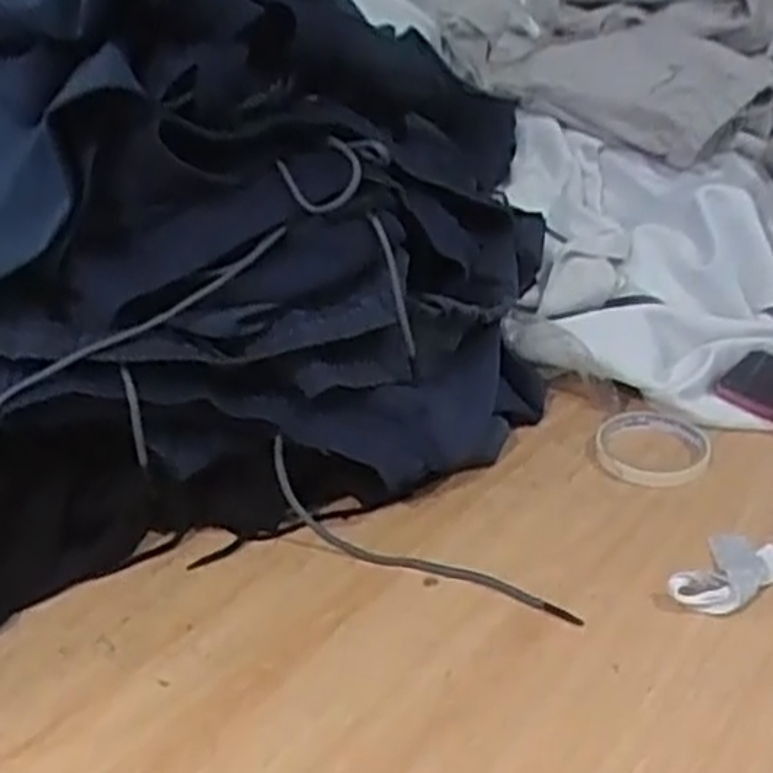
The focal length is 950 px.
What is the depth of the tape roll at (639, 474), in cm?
75.5
